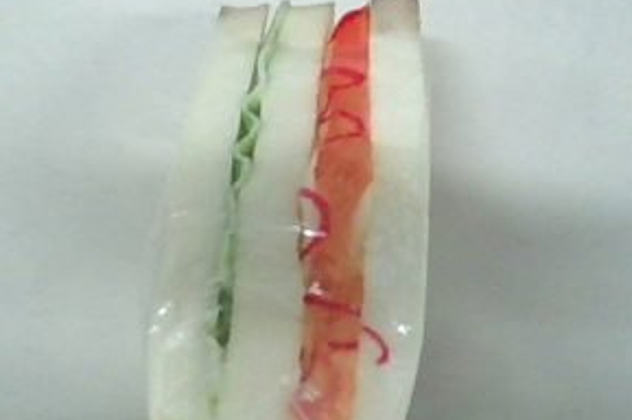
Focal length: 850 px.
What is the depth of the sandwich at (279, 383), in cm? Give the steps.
Actual size ~ 4.4 cm
Edges: (148, 379), (412, 389)
Apparent size = sqrt((412 - 148)**2 + (389 - 379)**2) = 264 px
Depth = focal length * actual size / apparent size = 850 * 4.4 / 264 = 14.2 cm
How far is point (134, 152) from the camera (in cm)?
23.9
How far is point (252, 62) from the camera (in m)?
0.179
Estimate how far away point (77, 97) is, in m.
0.234
